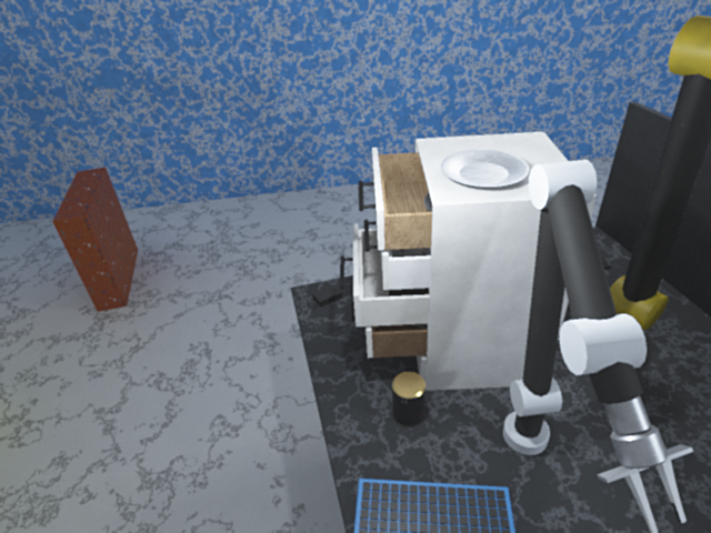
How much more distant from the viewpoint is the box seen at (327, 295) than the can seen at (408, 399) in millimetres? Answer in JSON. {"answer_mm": 418}
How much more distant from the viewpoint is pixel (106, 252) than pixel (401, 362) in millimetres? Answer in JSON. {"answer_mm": 1289}
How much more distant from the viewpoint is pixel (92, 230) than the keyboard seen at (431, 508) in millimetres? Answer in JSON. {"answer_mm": 1486}
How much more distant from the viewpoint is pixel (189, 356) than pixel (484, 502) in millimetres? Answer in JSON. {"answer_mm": 1447}
